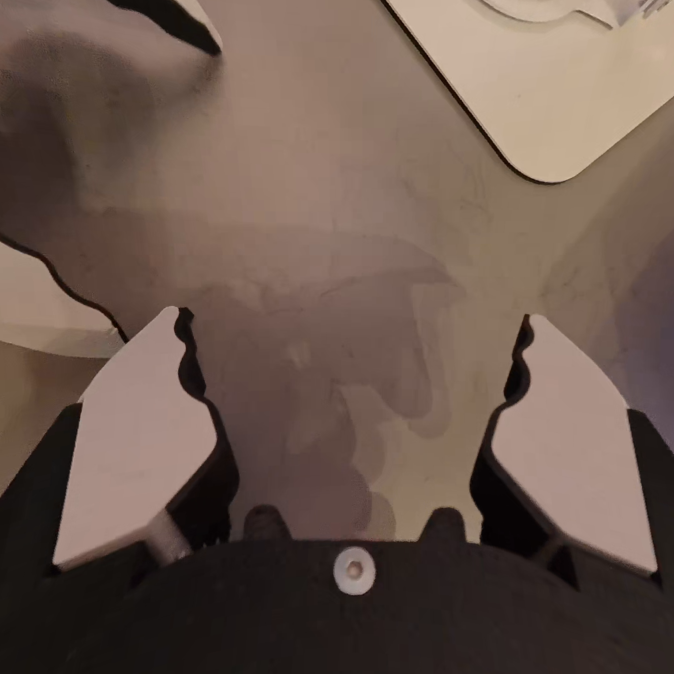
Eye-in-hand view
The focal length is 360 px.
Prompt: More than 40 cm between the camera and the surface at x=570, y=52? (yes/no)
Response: No.

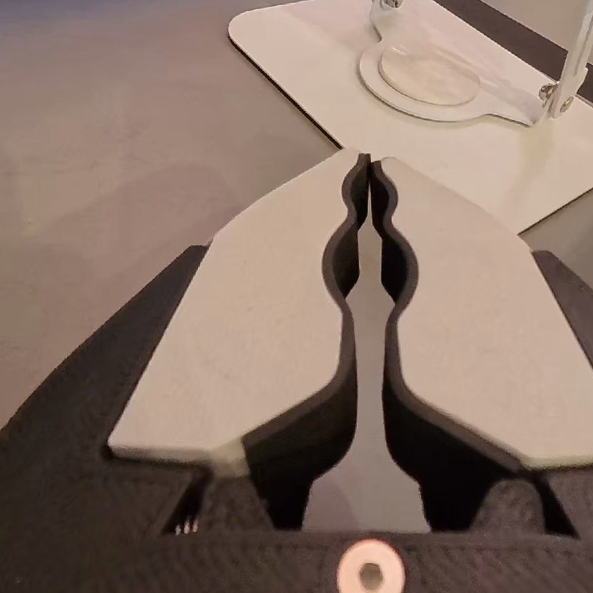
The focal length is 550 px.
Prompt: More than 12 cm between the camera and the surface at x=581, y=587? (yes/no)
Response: No.

